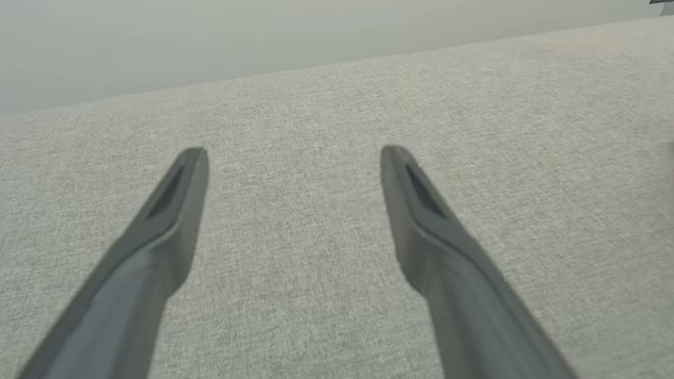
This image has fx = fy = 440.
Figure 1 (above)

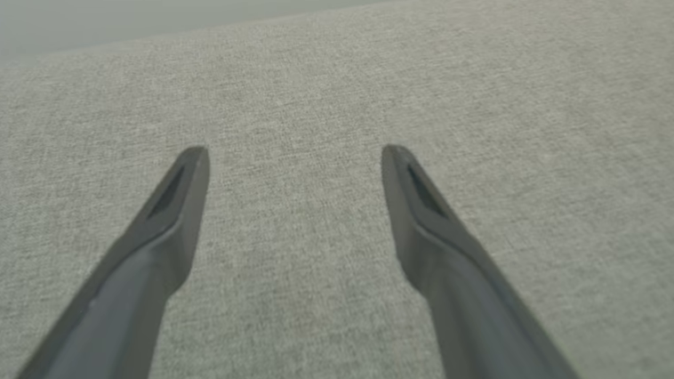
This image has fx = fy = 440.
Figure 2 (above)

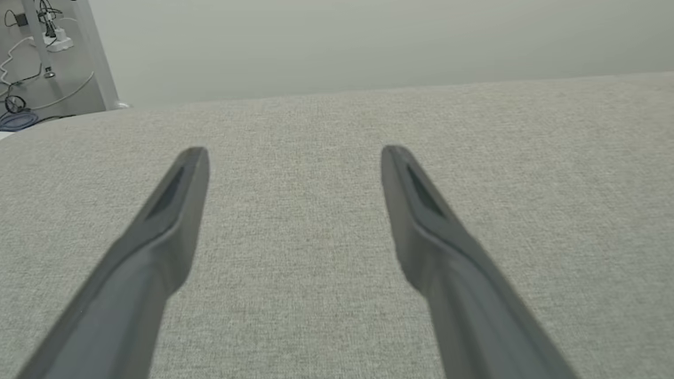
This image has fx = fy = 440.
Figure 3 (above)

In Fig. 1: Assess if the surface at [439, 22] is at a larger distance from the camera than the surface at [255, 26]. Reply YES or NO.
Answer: YES
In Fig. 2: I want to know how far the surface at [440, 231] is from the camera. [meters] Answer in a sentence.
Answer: Looking through the camera, the surface at [440, 231] is about 0.082 metres away.
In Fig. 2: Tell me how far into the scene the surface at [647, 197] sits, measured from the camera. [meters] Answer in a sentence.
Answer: Seen from the camera, the surface at [647, 197] lies at a depth of 0.157 metres.
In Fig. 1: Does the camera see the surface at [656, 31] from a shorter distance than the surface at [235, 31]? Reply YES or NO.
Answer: YES
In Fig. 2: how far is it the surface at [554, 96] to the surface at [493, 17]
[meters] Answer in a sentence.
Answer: As the crow flies, the surface at [554, 96] to the surface at [493, 17] is 0.094 metres.
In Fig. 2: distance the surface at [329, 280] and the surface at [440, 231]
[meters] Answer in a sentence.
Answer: Measured in 3D, the distance from the surface at [329, 280] to the surface at [440, 231] is 0.057 metres.
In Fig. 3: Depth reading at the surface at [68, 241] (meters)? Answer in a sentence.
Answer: The distance from the camera to the surface at [68, 241] is 0.280 metres.
